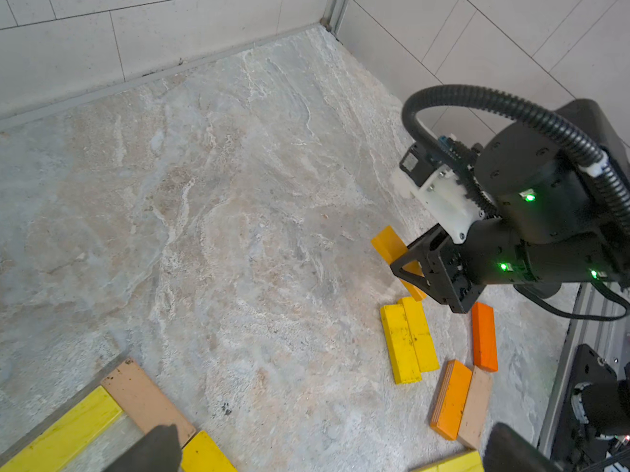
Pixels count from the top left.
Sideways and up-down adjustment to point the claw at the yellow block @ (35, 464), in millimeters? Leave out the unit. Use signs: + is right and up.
-221, -154
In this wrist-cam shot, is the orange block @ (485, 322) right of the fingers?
yes
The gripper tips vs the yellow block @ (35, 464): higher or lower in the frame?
higher
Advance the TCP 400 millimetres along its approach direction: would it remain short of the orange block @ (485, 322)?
no
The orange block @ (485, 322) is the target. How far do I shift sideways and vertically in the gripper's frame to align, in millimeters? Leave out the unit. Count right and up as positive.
219, -207
